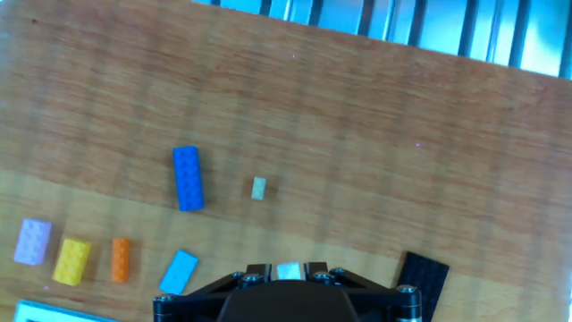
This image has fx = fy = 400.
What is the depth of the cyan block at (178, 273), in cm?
30.0
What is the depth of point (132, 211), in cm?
31.4
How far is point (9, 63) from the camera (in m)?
0.323
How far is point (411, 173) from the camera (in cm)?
31.1
